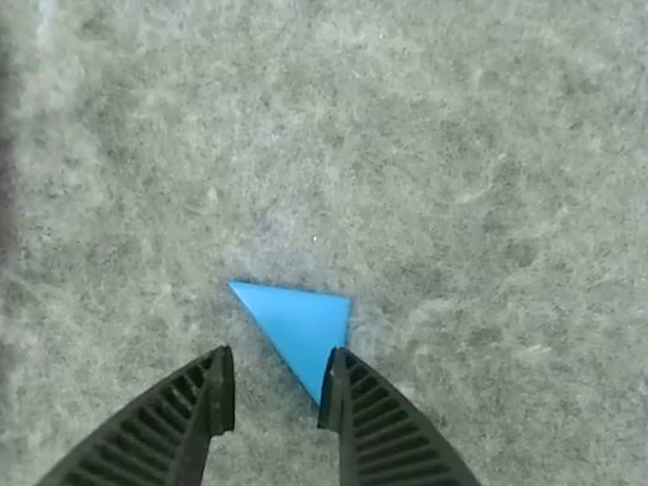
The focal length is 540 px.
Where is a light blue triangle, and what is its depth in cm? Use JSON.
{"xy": [299, 319], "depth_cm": 15.0}
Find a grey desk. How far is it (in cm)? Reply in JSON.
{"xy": [456, 136], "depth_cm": 17.0}
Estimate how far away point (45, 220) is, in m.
0.150
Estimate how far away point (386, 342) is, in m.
0.161
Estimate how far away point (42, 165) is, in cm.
15.1
